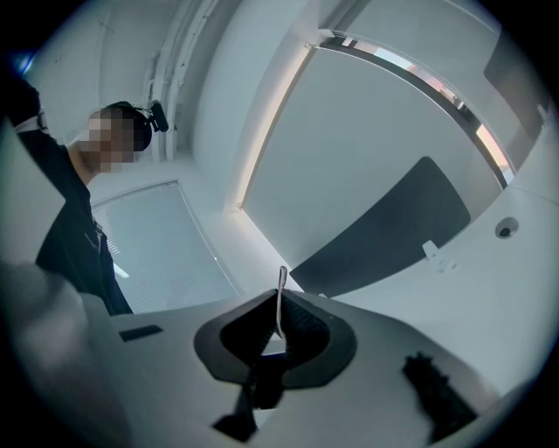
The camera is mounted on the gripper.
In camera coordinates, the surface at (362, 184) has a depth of 54.3 cm.
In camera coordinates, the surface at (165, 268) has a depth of 74.5 cm.
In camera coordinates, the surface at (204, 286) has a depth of 79.1 cm.
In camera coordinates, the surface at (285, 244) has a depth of 101.6 cm.
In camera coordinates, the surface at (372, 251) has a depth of 41.0 cm.
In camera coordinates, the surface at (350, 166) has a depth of 55.1 cm.
